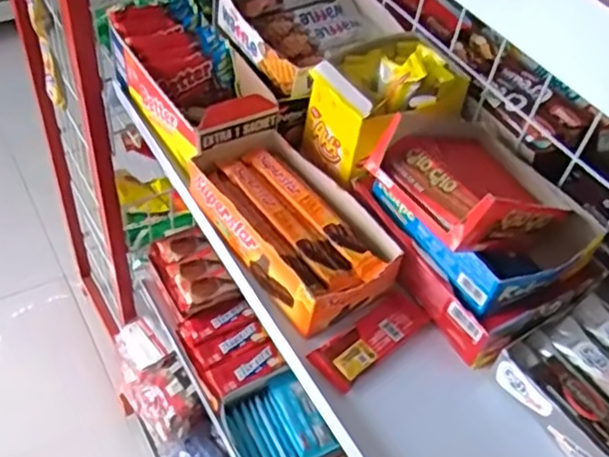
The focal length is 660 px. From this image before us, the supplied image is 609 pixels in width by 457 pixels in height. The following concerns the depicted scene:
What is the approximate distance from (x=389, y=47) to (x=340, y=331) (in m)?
0.325

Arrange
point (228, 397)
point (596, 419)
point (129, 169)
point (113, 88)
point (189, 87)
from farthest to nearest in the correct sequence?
point (129, 169) → point (228, 397) → point (113, 88) → point (189, 87) → point (596, 419)

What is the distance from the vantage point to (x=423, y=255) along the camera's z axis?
0.619 meters

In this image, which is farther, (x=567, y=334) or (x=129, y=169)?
(x=129, y=169)

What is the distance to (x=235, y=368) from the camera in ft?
3.123

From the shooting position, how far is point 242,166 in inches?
26.89

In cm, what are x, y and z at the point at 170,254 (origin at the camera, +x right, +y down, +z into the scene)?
(-21.6, 4.2, 105.8)

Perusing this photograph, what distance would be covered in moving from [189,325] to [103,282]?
674mm

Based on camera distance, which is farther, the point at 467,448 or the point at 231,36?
the point at 231,36

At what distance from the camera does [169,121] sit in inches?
27.79

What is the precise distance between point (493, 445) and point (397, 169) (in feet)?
0.844

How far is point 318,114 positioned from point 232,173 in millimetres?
112

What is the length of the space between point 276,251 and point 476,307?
188 mm

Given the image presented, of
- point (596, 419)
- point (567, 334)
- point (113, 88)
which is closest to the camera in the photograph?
point (596, 419)

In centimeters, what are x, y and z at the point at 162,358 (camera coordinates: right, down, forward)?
(-25.6, 23.4, 118.6)

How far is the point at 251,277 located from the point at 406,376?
0.172m

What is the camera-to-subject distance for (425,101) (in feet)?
2.187

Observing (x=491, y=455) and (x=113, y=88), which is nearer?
(x=491, y=455)

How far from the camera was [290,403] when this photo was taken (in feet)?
3.016

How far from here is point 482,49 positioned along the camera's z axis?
777 millimetres

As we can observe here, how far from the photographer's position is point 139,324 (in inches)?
48.33

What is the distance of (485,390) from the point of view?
23.34 inches

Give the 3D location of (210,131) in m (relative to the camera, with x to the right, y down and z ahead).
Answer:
(-0.096, -0.099, 0.668)
